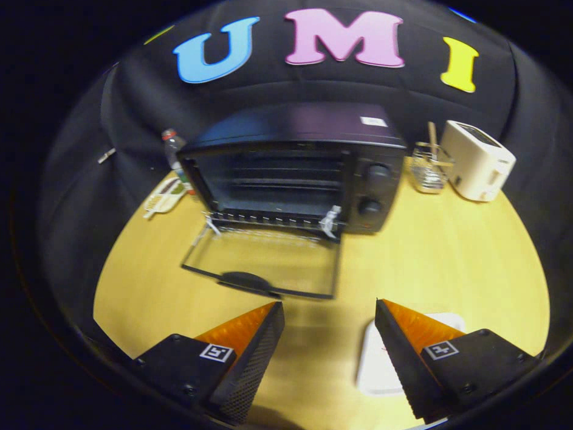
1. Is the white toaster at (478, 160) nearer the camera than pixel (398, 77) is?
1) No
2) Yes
2
